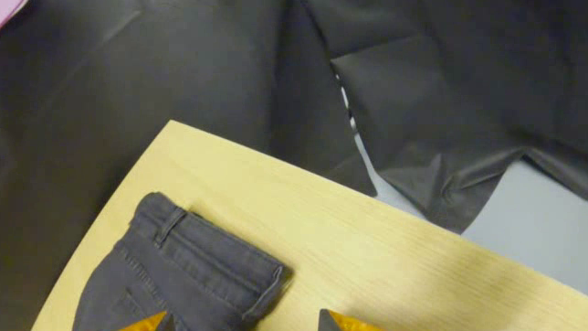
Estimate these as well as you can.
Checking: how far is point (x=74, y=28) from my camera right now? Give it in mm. I'd estimate 307 mm.
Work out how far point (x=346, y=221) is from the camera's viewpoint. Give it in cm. The camera is 19.3 cm from point (x=346, y=221).
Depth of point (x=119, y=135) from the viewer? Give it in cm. Approximately 42.5 cm.
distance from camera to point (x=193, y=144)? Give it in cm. Point (x=193, y=144) sits about 36.9 cm away.
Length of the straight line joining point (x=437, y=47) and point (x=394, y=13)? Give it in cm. Approximately 13.0 cm.
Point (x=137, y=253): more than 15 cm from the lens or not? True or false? True
